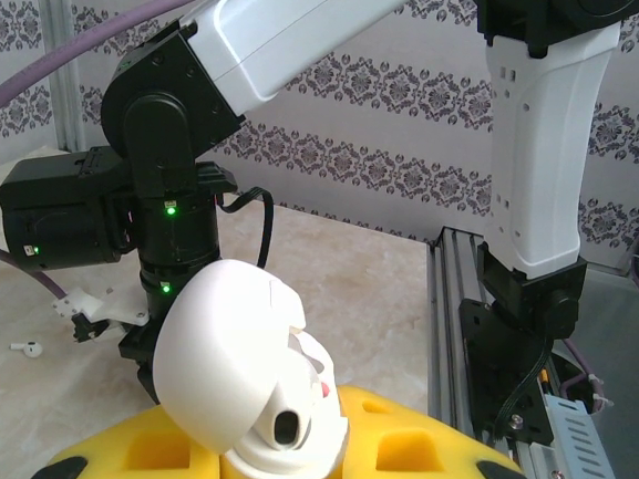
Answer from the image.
Query: If you tore the picture into two strips with a vertical tear separating the lid from the earbud near (32, 350), which strip would the lid be on, the right or left strip?
Result: right
Query: If the earbud near (32, 350) were exchanged with the lid, would the earbud near (32, 350) have to travel leftward in the camera's view?
Result: no
